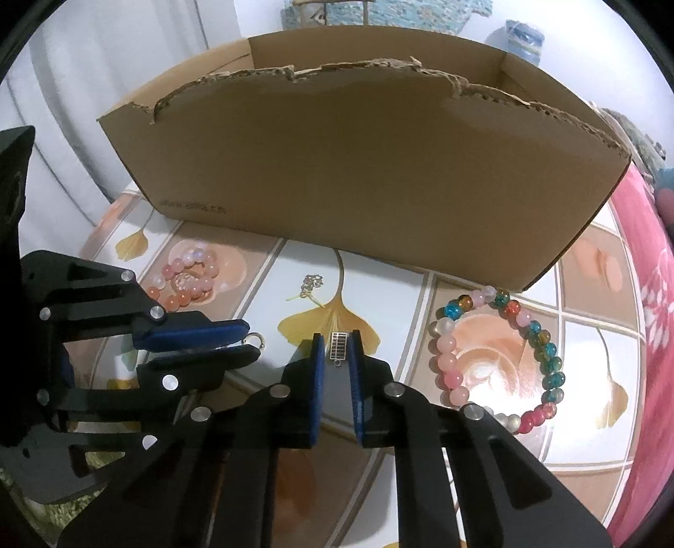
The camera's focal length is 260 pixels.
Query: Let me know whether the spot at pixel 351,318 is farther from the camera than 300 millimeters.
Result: no
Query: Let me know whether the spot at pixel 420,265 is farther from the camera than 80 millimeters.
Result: yes
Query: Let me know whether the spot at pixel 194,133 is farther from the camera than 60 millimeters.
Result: yes
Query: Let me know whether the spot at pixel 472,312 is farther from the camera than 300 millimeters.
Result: no
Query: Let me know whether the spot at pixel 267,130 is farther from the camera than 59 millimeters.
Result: yes
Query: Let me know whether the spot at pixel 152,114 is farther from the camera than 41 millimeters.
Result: yes
